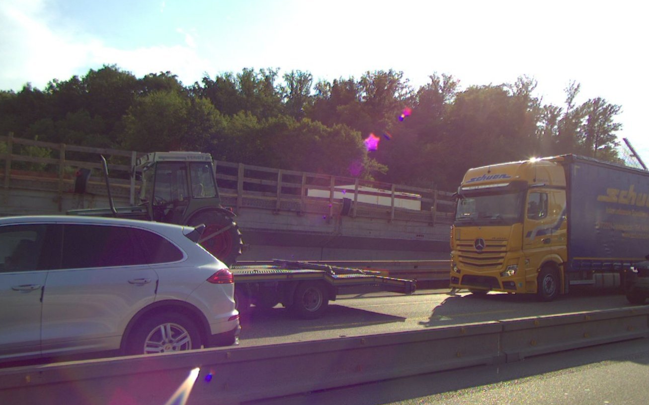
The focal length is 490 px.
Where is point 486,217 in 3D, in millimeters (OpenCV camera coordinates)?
(4441, 413, 13746)

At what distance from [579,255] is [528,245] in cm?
248

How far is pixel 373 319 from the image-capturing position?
899cm

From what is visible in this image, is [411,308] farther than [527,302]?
No

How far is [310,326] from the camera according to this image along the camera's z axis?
8467 mm

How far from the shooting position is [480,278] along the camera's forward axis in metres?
13.9

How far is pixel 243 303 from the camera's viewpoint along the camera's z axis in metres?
5.51

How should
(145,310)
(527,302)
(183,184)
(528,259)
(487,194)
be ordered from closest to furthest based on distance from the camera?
(145,310) → (183,184) → (527,302) → (528,259) → (487,194)

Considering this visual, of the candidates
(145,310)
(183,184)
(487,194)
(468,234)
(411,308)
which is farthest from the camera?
(487,194)

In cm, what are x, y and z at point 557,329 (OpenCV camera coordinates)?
(341, 180, 722)

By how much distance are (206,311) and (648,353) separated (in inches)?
237

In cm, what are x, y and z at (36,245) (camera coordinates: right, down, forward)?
(-296, 43, 486)

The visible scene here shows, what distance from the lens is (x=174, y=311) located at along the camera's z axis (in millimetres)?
5040

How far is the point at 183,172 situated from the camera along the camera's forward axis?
875 centimetres

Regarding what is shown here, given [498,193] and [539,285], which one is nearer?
[539,285]

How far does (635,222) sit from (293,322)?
13.7 m

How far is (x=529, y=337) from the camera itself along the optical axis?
258 inches

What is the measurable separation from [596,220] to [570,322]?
30.4 ft

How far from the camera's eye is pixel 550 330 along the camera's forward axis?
7052mm

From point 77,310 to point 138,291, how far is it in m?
0.59

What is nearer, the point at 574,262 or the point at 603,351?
the point at 603,351

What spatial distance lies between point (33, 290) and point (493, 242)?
38.6 feet

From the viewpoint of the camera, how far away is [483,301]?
40.6ft
